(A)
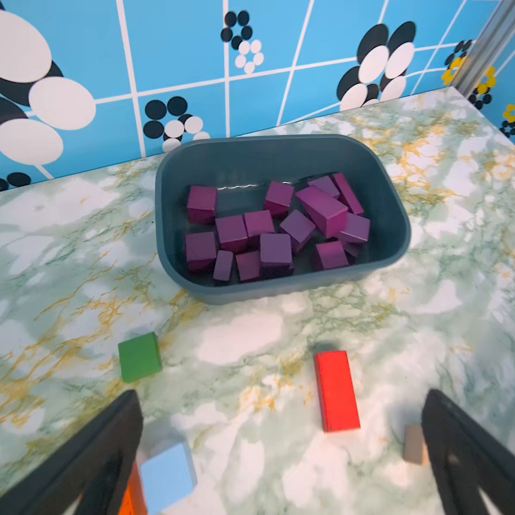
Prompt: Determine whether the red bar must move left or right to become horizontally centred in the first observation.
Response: Left

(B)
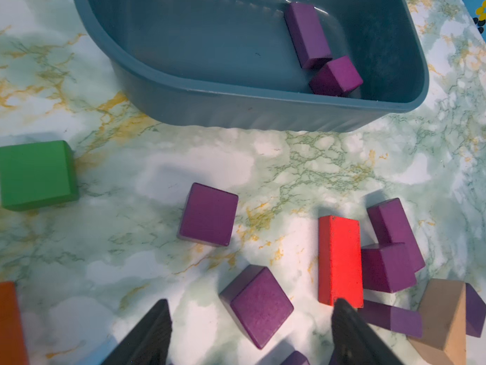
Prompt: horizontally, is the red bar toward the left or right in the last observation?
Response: Right

